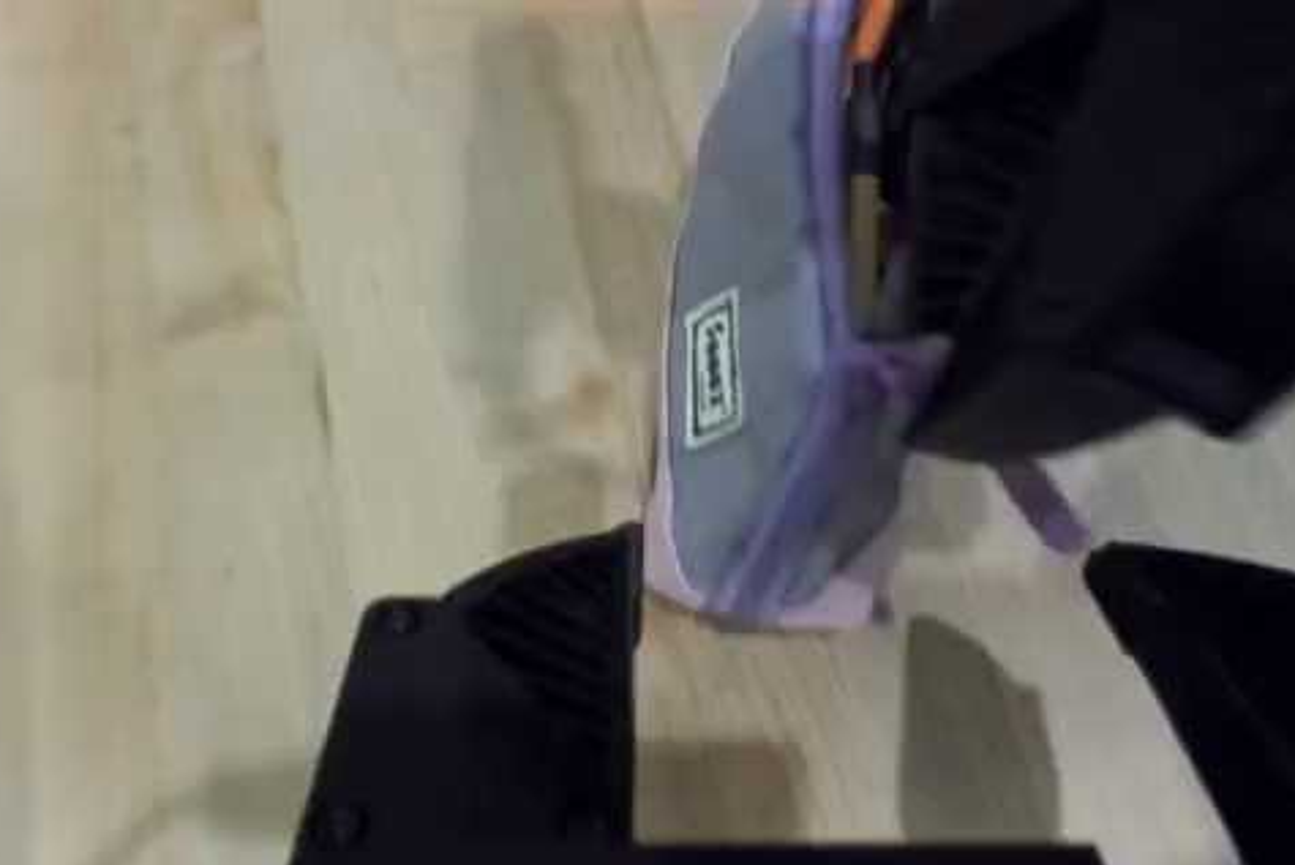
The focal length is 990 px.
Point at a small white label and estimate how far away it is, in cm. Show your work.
Position in the image: (712, 323)
Endpoints: (714, 298), (714, 440)
Apparent size = 440 − 298 = 142 px
Real size ≈ 3.8 cm
Depth = focal length × real size ÷ apparent size = 990 × 3.8 ÷ 142 = 26.5 cm
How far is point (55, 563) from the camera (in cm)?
29.8
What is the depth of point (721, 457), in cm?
25.8
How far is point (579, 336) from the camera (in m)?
0.333
